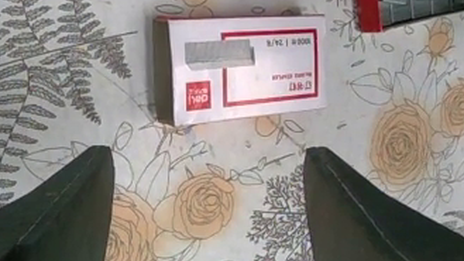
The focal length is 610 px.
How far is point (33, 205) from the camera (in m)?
0.102
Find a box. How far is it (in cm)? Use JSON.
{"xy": [236, 62], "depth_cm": 22.1}
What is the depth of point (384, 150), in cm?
28.1
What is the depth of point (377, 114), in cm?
27.7
